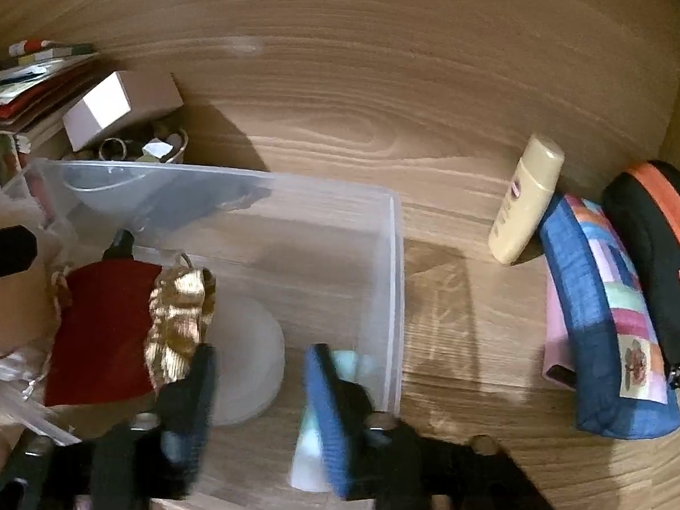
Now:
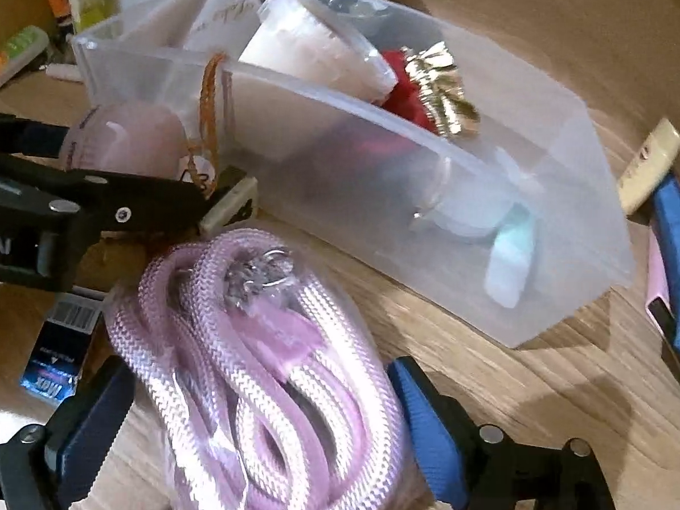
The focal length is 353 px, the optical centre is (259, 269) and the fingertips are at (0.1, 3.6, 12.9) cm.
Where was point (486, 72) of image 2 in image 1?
[273, 195]
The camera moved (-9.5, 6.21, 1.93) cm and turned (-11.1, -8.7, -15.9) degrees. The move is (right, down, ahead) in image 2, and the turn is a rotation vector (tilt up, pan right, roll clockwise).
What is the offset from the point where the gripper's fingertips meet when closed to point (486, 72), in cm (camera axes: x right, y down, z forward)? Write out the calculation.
In image 1: (273, 195)
Lens distortion: too large to triangulate
Depth by eye ≈ 16.5 cm
Right of the camera ≈ 14.6 cm
Down from the camera ≈ -12.7 cm
From the fingertips = (right, down, depth) − fingertips = (14.6, -12.7, 16.5) − (0.1, 3.6, 12.9) = (14.5, -16.3, 3.6) cm
Would the fingertips close on that exact spot? no
